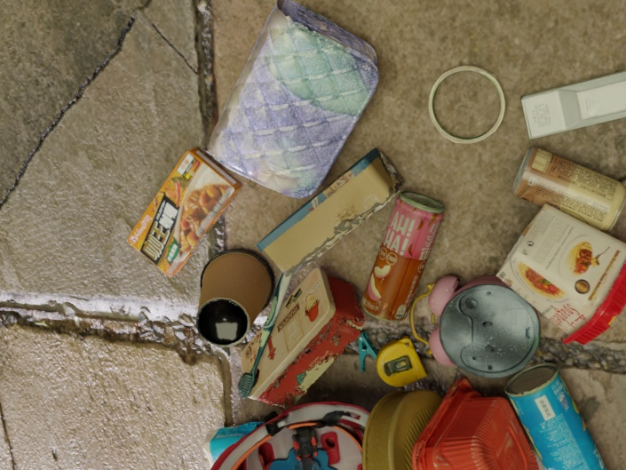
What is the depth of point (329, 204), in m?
0.910
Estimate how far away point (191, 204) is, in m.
0.997
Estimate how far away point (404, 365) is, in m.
0.992
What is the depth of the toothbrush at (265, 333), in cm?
98.5
